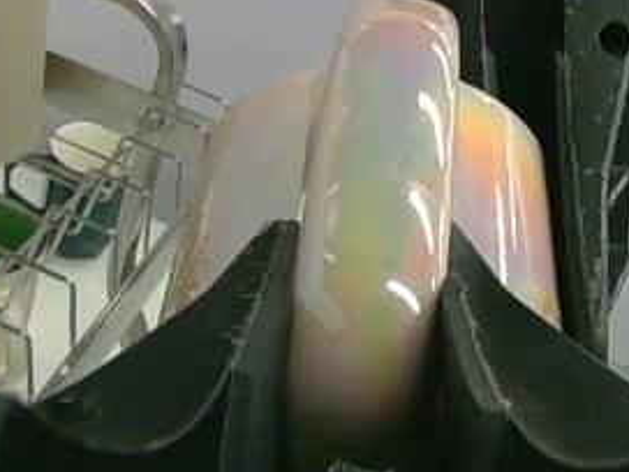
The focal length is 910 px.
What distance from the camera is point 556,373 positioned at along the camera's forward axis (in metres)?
0.085

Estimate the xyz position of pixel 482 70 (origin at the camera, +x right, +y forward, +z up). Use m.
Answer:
(0.038, 0.203, 0.038)

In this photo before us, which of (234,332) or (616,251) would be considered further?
(616,251)

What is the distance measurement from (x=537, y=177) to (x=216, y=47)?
0.751 m

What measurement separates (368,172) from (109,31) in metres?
0.855

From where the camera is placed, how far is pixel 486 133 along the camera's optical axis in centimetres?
17.8

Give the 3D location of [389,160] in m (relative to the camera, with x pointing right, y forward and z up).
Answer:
(0.010, 0.120, 0.010)

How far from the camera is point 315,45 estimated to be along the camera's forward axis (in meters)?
0.877

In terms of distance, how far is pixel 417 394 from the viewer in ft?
0.380

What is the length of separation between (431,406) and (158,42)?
13.81 inches

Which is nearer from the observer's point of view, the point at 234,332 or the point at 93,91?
the point at 234,332

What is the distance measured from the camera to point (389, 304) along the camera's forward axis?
4.47 inches

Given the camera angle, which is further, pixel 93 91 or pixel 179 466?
pixel 93 91

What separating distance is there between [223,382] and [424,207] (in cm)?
4.3

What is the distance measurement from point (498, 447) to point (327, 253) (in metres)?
0.052

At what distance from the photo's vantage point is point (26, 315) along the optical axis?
28.35 inches

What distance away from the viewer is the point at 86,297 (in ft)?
2.781

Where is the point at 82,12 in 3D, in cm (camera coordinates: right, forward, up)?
(-23.9, 91.8, 23.0)

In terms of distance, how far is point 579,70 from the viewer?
201 millimetres

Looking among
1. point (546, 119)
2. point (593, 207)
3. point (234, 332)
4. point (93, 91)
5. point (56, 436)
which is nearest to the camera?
point (56, 436)

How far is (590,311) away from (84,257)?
0.753 meters

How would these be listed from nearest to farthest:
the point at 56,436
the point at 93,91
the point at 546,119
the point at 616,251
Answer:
1. the point at 56,436
2. the point at 546,119
3. the point at 616,251
4. the point at 93,91

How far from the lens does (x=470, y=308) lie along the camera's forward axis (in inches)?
4.07
